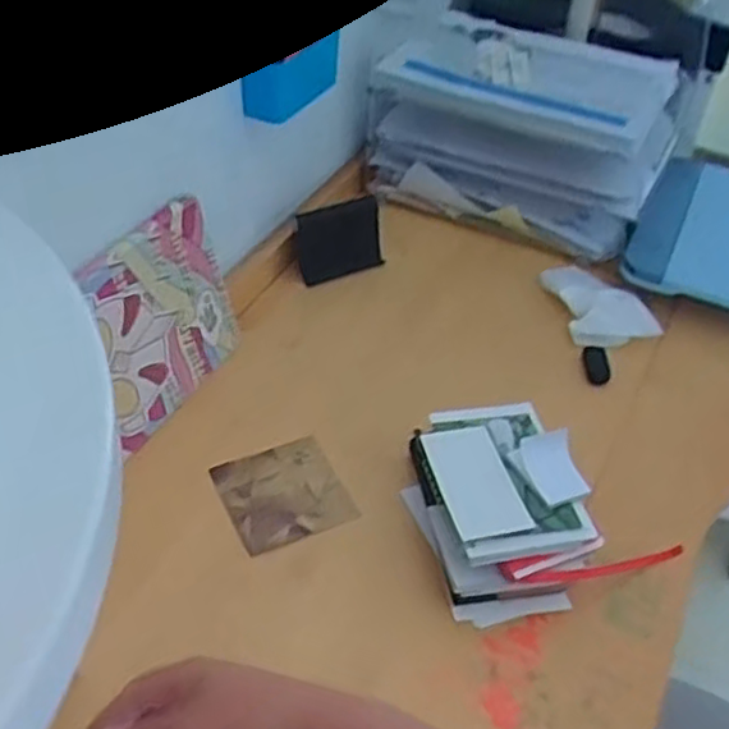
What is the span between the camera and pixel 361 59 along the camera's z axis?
0.939 m

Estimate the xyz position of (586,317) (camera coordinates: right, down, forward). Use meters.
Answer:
(0.228, -0.048, 0.873)

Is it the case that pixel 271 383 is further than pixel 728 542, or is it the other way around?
pixel 728 542

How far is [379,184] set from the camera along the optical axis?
3.337 feet

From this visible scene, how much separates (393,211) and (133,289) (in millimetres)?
400

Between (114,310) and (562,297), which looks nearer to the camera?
(114,310)

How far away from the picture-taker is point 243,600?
0.643 meters

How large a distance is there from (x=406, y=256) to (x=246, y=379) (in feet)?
0.851

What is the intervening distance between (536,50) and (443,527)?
0.579m

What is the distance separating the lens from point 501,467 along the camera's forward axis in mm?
654

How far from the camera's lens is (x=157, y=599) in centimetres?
65.0

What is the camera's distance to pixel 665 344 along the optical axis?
33.31 inches

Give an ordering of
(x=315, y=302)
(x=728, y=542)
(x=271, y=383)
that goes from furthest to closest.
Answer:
(x=728, y=542), (x=315, y=302), (x=271, y=383)

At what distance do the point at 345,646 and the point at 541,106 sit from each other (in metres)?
0.588

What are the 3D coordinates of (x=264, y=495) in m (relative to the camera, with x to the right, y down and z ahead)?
(-0.084, 0.109, 0.705)

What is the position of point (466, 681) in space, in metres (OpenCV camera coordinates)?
(0.072, 0.224, 0.594)

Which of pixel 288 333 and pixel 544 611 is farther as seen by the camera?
pixel 288 333

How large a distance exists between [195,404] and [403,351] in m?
0.218

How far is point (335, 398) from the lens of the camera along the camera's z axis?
2.631 ft

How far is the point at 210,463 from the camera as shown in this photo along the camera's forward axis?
72.4cm

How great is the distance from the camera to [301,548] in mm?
670

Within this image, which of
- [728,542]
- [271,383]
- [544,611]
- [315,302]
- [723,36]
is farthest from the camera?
[728,542]

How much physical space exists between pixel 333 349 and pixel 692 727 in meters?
0.639
